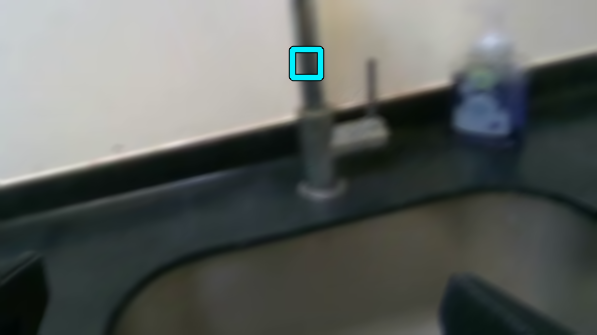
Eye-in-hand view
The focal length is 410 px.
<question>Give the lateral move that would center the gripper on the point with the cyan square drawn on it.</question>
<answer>Measured sideways from the fingers, the position of the point with the cyan square drawn on it is 5.5 cm right.</answer>
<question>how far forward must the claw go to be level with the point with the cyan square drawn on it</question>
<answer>Looking down the gripper's axis, the fingertips are behind the point with the cyan square drawn on it by 31.4 cm.</answer>
